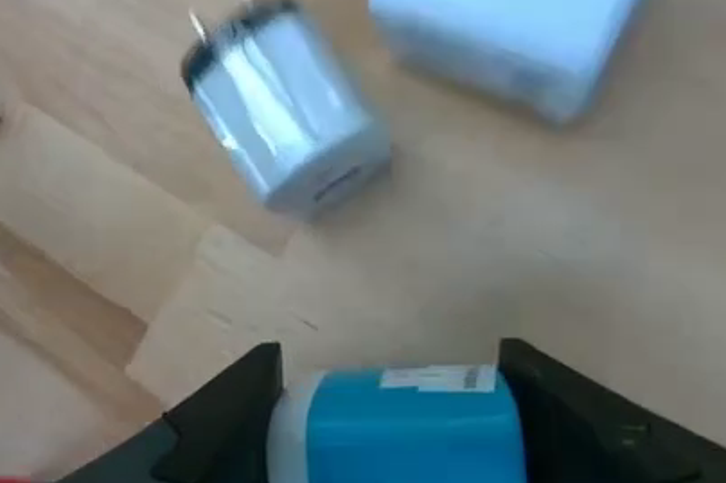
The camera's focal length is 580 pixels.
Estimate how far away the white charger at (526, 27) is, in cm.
10.3
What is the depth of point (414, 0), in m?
0.103
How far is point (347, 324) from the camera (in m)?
0.125
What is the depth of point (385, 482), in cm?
7.6
